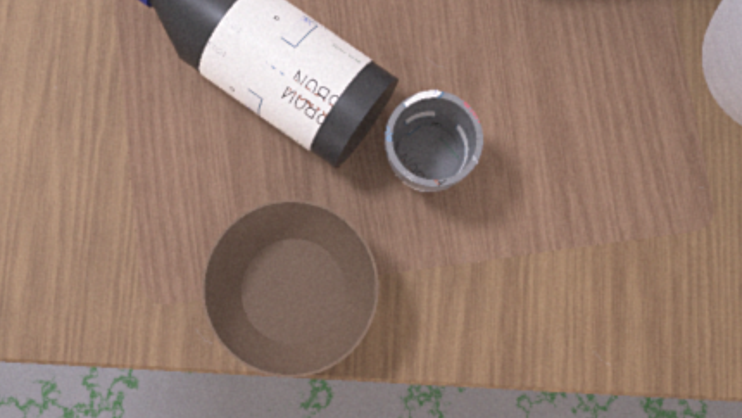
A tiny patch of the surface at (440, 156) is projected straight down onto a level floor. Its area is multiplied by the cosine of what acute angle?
0 deg.

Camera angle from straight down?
8 deg.

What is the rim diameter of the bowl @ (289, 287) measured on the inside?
0.079 metres.

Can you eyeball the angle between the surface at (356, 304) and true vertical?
34 deg.

